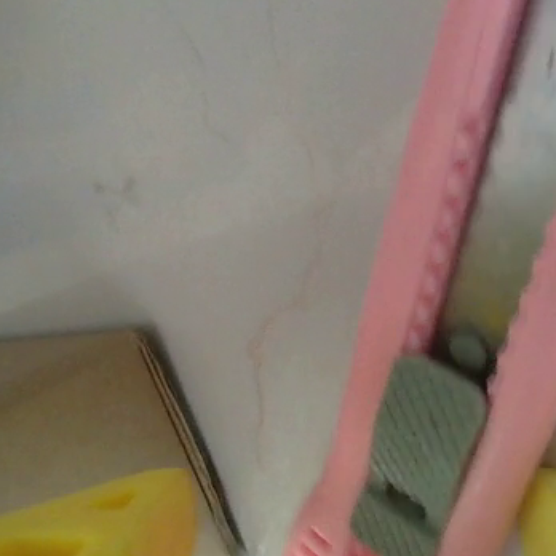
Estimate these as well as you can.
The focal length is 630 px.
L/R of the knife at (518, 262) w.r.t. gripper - Right.
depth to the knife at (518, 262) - 7.6 centimeters.
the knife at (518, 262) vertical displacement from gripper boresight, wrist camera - 3.9 centimeters up.
